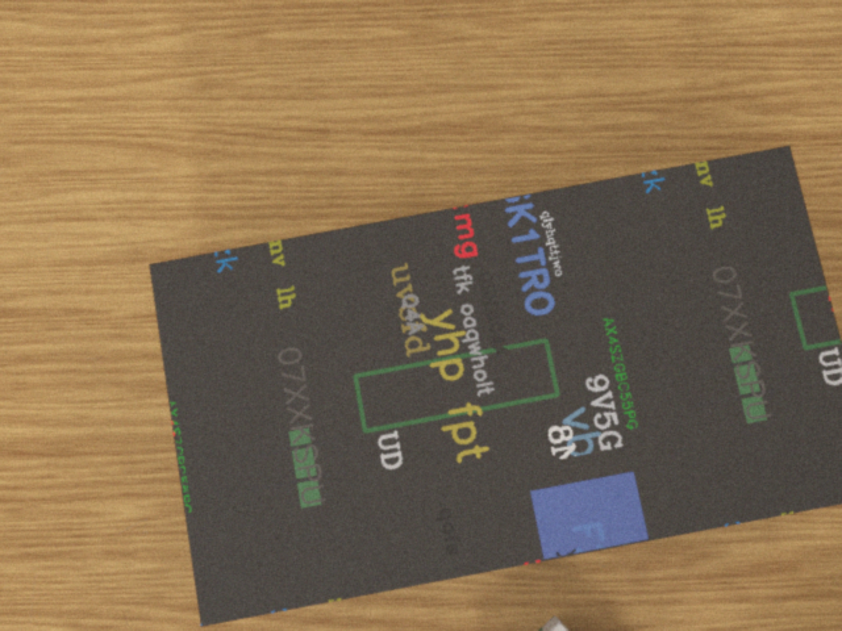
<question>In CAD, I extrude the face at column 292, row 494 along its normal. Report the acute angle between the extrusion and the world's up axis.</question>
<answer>0 degrees.</answer>
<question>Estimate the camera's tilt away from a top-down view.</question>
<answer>10 degrees.</answer>
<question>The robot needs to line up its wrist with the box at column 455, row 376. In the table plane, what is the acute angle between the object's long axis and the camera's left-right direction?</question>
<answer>11 degrees.</answer>
